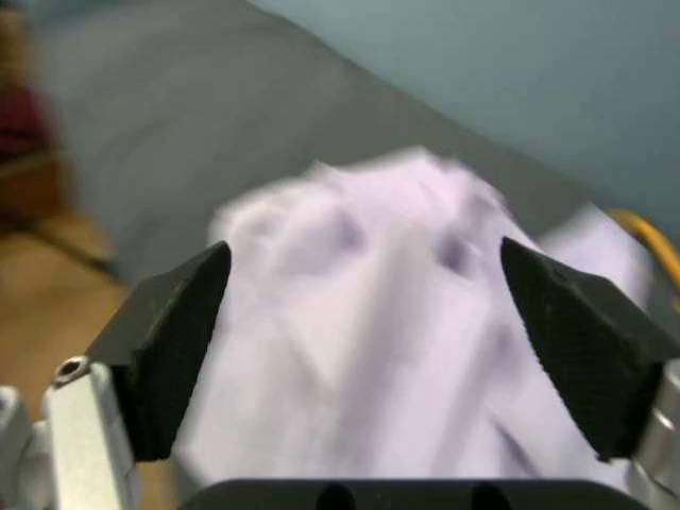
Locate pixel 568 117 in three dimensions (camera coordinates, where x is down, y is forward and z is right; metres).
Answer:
(-0.159, 0.516, 0.351)

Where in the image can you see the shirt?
(383, 307)

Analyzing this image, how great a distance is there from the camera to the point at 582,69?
479 millimetres

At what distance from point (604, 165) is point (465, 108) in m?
0.237

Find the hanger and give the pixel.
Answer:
[650,239]

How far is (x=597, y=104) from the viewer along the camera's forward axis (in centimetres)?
48.2

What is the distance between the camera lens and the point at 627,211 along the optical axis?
490mm

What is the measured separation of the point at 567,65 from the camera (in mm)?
492

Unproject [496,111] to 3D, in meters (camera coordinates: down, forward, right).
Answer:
(-0.194, 0.604, 0.281)

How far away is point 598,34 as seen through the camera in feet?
1.484

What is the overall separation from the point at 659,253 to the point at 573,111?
0.191 m

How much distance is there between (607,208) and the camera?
506 mm

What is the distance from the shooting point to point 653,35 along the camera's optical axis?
414 mm

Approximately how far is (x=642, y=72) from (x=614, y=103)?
3.8 cm

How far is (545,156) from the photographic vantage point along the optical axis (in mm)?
564

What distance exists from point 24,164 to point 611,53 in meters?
1.495
